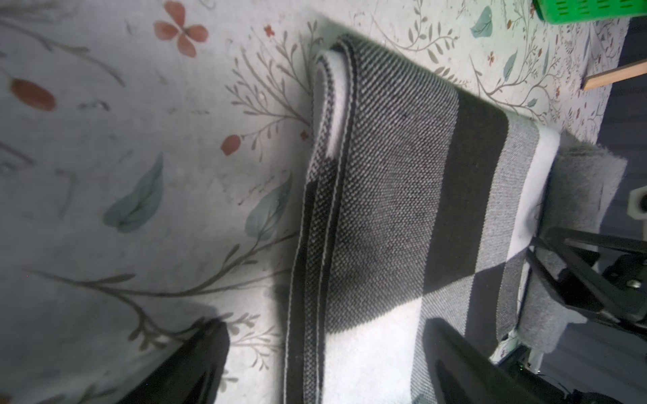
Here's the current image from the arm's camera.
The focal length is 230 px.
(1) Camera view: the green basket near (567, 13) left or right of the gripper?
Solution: Right, I think.
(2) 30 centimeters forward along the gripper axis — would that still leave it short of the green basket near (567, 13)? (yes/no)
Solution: No.
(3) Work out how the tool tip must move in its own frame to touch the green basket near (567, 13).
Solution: Shift 21.5 centimeters right, 13.6 centimeters up and 18.5 centimeters forward.
